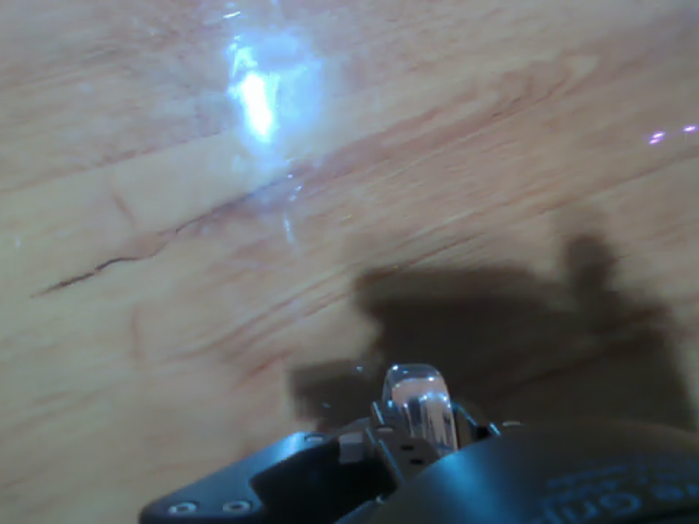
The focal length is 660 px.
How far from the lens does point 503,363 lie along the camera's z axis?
0.395m

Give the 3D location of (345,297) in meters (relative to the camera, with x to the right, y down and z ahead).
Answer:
(-0.002, 0.021, 0.383)

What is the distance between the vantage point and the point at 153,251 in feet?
1.219

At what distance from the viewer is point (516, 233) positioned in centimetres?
38.5

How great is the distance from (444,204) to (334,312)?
0.089 metres

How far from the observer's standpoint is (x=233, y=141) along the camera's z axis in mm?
367

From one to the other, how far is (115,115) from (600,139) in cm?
27.2

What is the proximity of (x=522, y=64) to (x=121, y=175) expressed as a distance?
23.2cm

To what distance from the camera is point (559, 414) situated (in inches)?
15.82

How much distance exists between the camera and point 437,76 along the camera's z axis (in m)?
0.371

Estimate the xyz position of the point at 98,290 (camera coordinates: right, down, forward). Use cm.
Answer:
(-14.4, 1.6, 37.2)

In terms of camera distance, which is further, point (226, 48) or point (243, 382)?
point (243, 382)

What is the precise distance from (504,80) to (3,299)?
30.9cm

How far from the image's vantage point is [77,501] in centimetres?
38.7

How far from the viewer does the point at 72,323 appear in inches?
14.69

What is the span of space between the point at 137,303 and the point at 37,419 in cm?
9.2

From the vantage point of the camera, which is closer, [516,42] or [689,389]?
[516,42]

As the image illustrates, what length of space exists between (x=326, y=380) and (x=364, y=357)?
0.026 metres

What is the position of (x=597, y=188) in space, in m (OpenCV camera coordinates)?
(0.141, -0.042, 0.385)

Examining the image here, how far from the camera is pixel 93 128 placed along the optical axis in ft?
1.183
